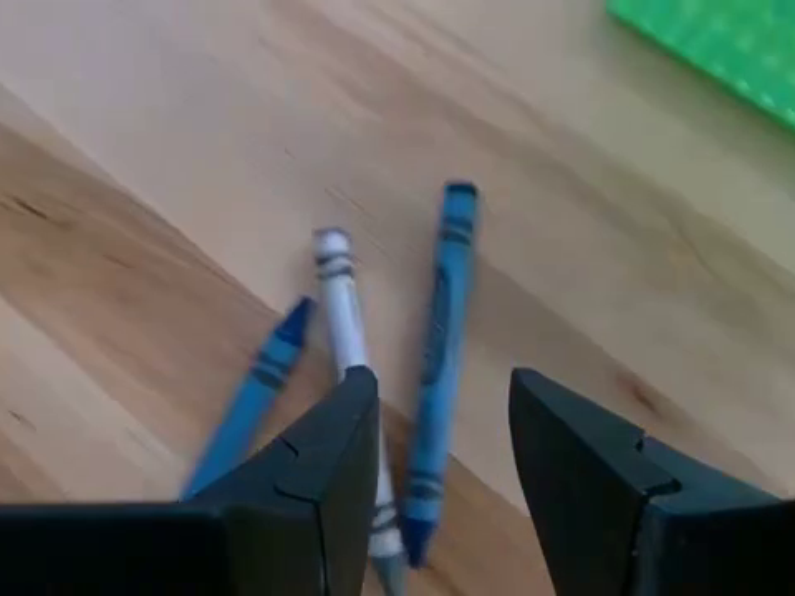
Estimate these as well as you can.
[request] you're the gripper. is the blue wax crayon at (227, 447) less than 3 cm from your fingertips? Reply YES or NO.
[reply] NO.
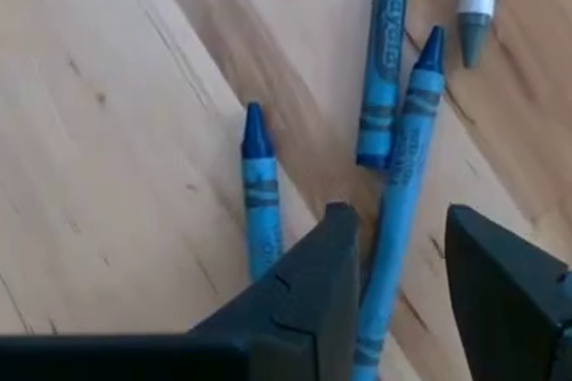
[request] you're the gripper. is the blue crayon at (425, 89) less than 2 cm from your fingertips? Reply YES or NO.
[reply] NO.
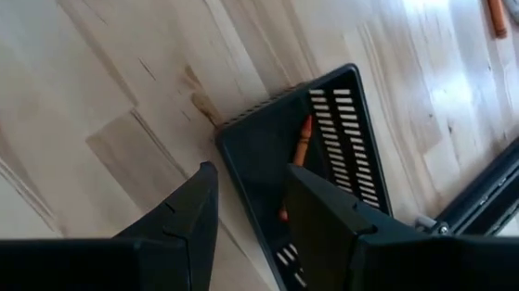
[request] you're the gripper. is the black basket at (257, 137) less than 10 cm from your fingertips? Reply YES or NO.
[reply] NO.
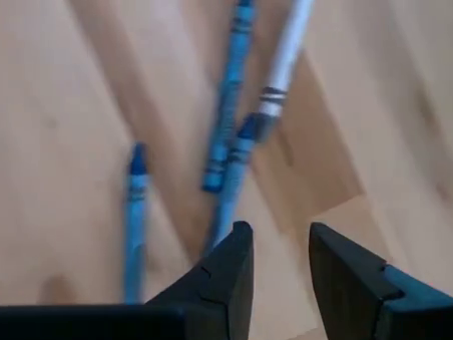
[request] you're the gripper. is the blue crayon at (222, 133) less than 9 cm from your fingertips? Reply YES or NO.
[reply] YES.
